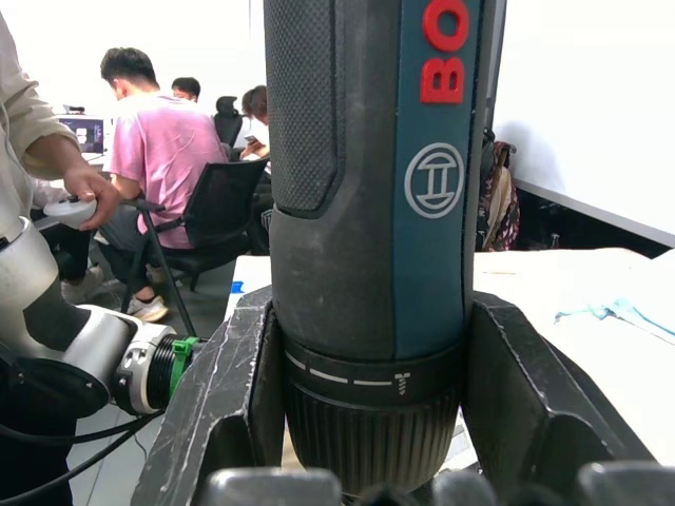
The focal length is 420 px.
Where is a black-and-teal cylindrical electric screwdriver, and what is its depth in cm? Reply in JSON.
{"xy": [378, 81], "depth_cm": 5.7}
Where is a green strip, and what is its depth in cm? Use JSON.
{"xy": [181, 348], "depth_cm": 30.3}
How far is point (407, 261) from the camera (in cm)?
6.5
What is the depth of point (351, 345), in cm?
6.9
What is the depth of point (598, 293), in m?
0.645
